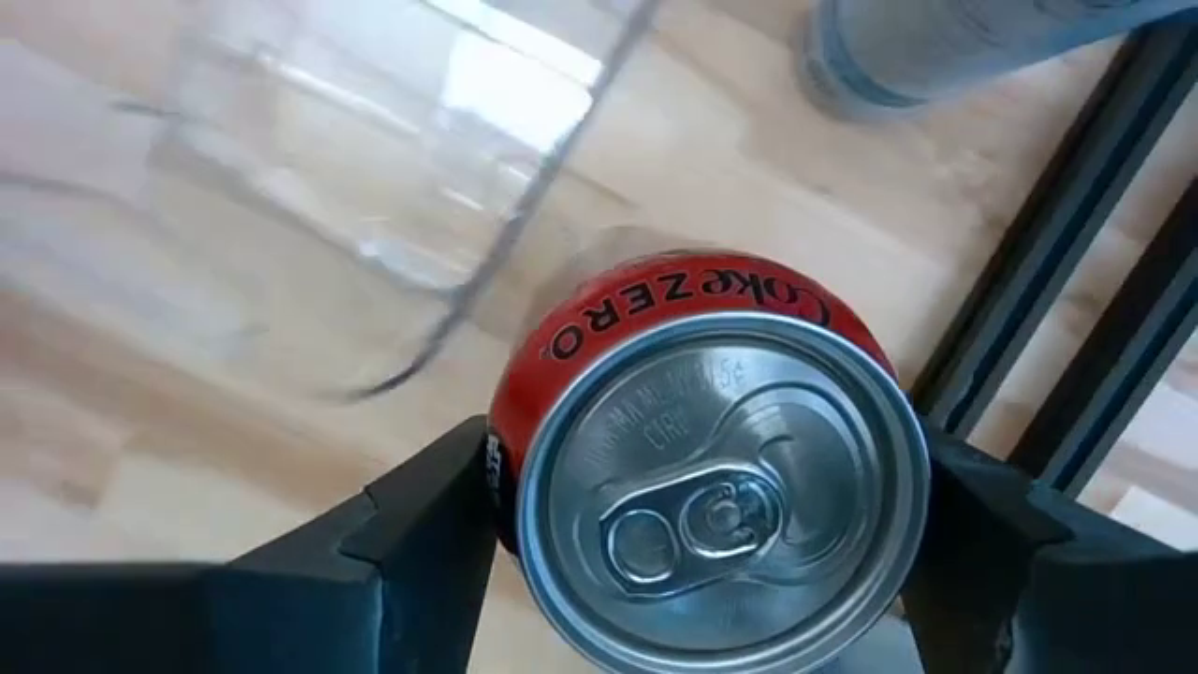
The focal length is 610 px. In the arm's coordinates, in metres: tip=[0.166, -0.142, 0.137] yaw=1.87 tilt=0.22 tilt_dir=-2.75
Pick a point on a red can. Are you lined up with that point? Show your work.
Red can: at (721, 476)
Spot straight below the gripper: (668, 441)
Gap right in the image ≈ 0.004 m
Gap up in the image ≈ 0.004 m
Image right, in the arm's axes = (cos(yaw), sin(yaw)) = (cos(1.87), sin(1.87)) = (-0.295, 0.956)
Image up, in the arm's axes = (-sin(yaw), cos(yaw)) = (-0.956, -0.295)
Move = gap right * image right + gap up * image up = 0.004 * (-0.295, 0.956) + 0.004 * (-0.956, -0.295) = (-0.005, 0.003) m
Goal = tip + move = (0.166, -0.142) + (-0.005, 0.003) = (0.161, -0.139) m
Distance to move = sqrt((-0.005)^2 + 0.003^2) = 0.006 m
Lined up (within 0.02 m)? 0.006 < 0.02, so yes
